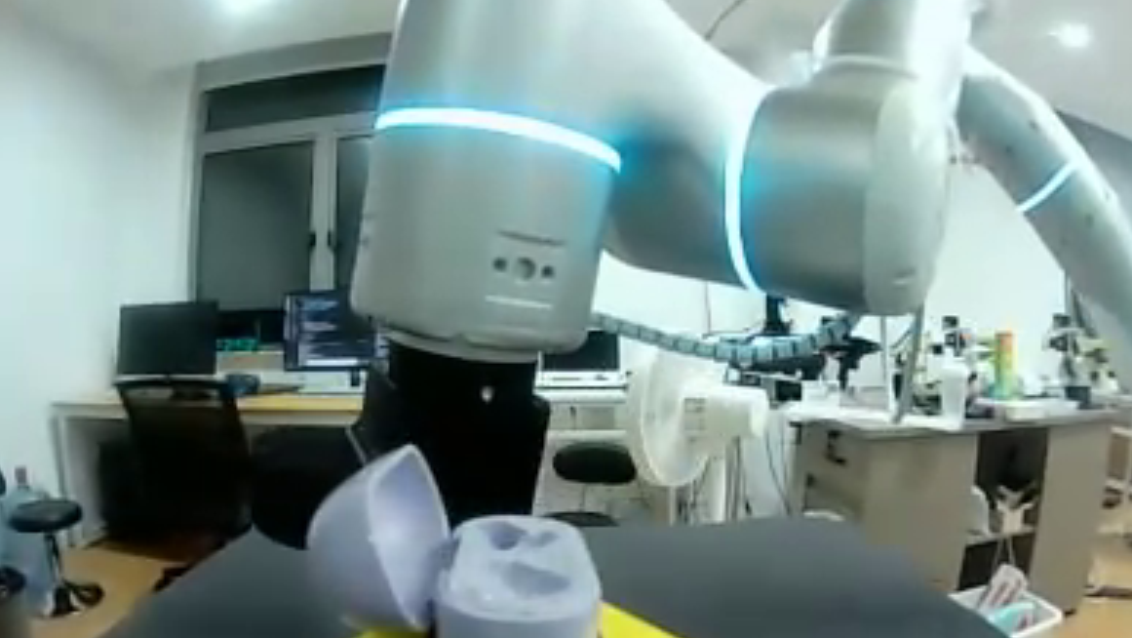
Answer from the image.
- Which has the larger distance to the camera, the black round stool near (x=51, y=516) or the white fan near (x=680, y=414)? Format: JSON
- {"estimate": "black round stool"}
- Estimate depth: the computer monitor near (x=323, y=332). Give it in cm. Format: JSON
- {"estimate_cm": 247.8}
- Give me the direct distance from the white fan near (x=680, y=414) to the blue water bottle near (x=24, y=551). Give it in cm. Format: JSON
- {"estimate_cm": 220.3}
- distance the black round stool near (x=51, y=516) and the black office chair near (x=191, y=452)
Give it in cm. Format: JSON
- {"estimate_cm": 66.6}
